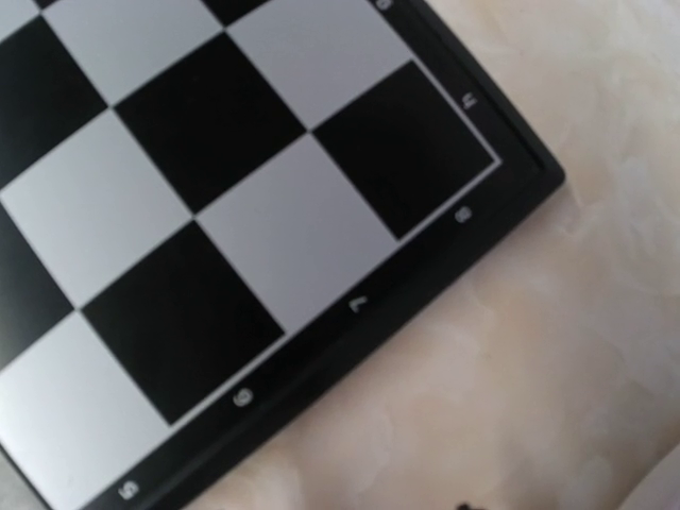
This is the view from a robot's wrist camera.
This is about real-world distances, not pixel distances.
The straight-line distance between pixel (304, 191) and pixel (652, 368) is 113 mm.
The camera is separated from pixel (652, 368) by 143 mm.
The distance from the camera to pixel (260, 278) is 114 mm.
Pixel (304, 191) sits 117 mm from the camera.
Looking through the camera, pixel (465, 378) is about 135 mm away.
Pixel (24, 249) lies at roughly 106 mm from the camera.
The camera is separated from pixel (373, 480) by 128 mm.
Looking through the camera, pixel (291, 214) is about 116 mm away.
